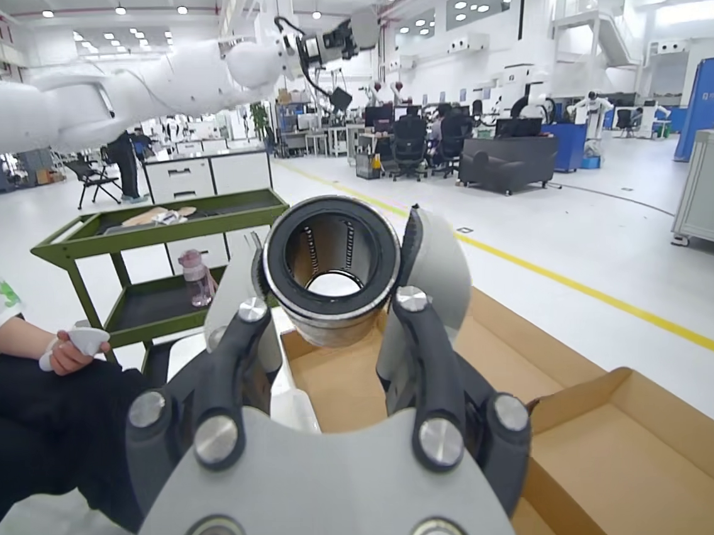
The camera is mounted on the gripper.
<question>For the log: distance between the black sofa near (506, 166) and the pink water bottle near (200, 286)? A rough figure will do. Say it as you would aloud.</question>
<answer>Three hundred thirty-seven centimetres.</answer>
